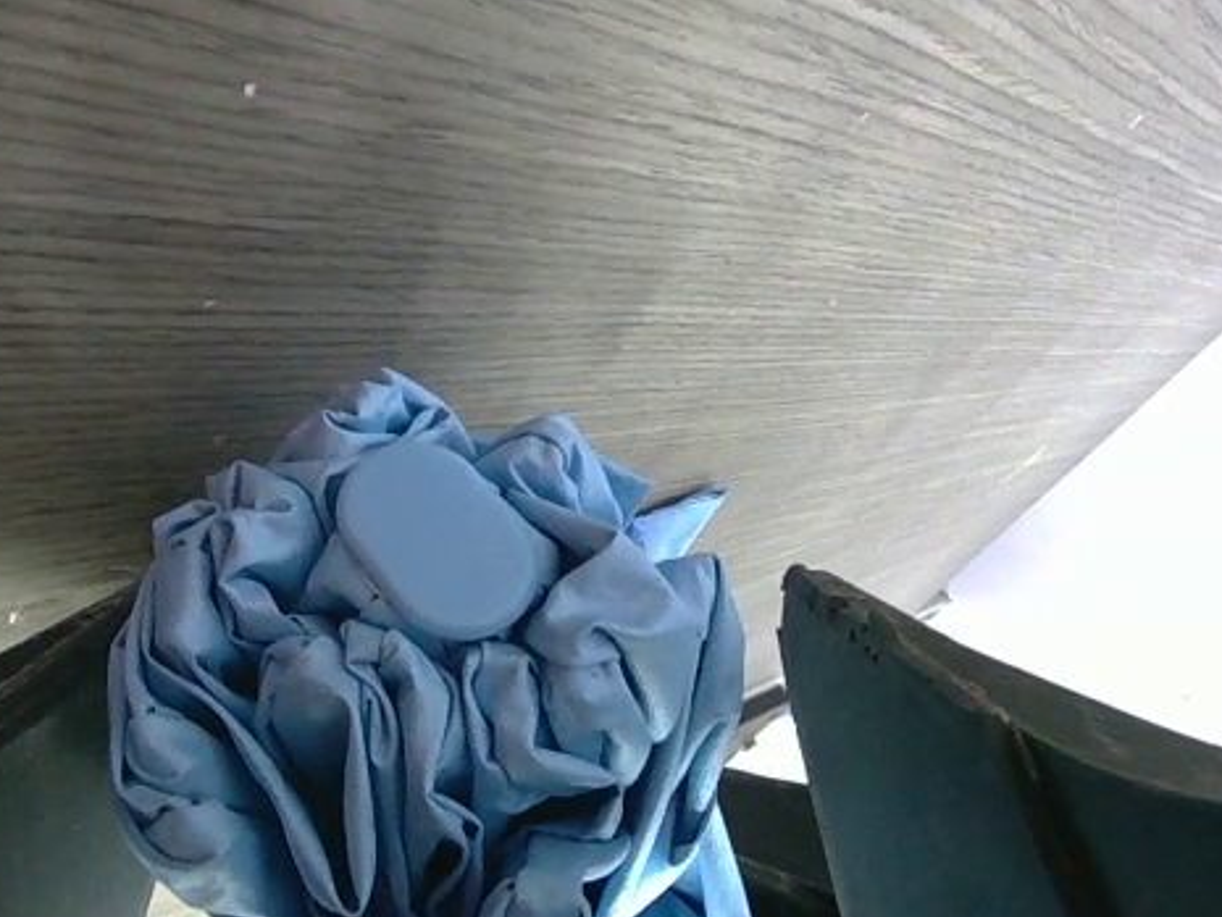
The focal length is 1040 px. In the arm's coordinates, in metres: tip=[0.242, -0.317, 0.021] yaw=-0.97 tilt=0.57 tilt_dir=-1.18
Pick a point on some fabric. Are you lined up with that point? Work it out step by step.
Fabric: at (458, 842)
Going straight down, the gripper lands at: (440, 518)
Offset right in the image ≈ -0.026 m
Offset up in the image ≈ 0.045 m, after correcting for the viewing angle (in raw pixels, the point is below the landing spot)
Image right, in the arm's axes = (cos(yaw), sin(yaw)) = (cos(-0.97), sin(-0.97)) = (0.565, -0.825)
Image up, in the arm's axes = (-sin(yaw), cos(yaw)) = (0.825, 0.565)
Move = offset right · image right + offset up · image up = -0.026 · (0.565, -0.825) + 0.045 · (0.825, 0.565) = (0.022, 0.047) m
Goal = tip + move = (0.242, -0.317) + (0.022, 0.047) = (0.264, -0.270) m
Distance to move = √(0.022² + 0.047²) = 0.052 m
Lined up (within 0.02 m)? 0.052 ≥ 0.02, so no
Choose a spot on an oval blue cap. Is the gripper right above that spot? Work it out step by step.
Oval blue cap: at (458, 560)
Going straight down, the gripper lands at: (440, 518)
Offset right in the image ≈ -0.015 m
Offset up in the image ≈ 0.053 m, after correcting for the viewing angle (in raw pixels, the point is below the landing spot)
Image right, in the arm's axes = (cos(yaw), sin(yaw)) = (cos(-0.97), sin(-0.97)) = (0.565, -0.825)
Image up, in the arm's axes = (-sin(yaw), cos(yaw)) = (0.825, 0.565)
Move = offset right · image right + offset up · image up = -0.015 · (0.565, -0.825) + 0.053 · (0.825, 0.565) = (0.035, 0.042) m
Goal = tip + move = (0.242, -0.317) + (0.035, 0.042) = (0.277, -0.275) m
Distance to move = √(0.035² + 0.042²) = 0.055 m
Lined up (within 0.02 m)? 0.055 ≥ 0.02, so no
